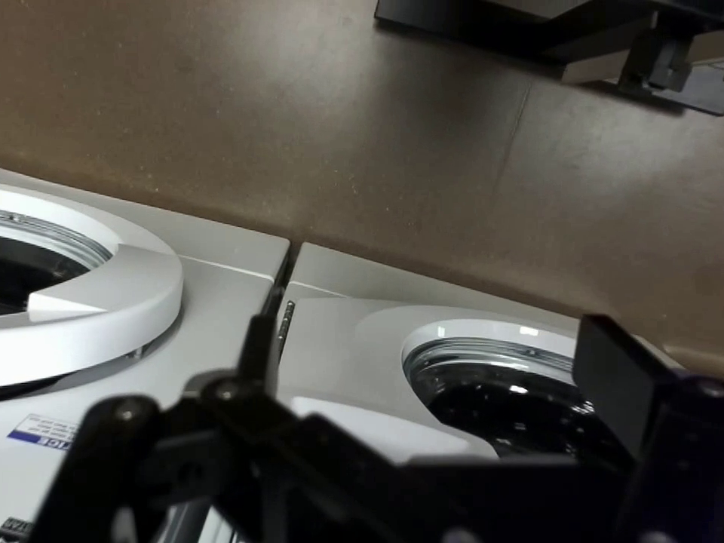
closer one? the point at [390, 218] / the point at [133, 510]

The point at [133, 510].

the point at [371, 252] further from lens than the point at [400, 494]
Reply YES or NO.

YES.

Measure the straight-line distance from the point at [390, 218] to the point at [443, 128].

Approx. 19.0 centimeters.

